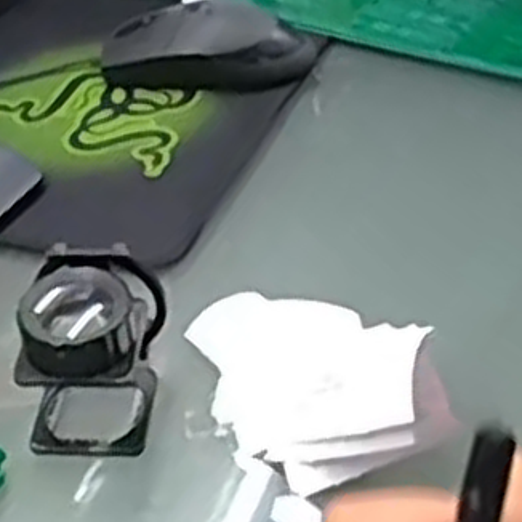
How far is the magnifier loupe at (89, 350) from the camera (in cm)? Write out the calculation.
Opposite edges: (89, 249), (89, 457)
Actual span ≈ 7.4 cm
Span in pixels = 457 - 249 = 208 px
Focal length ≈ 1130 px
Depth = focal length · actual span / span in pixels = 1130 · 7.4 / 208 = 40.2 cm
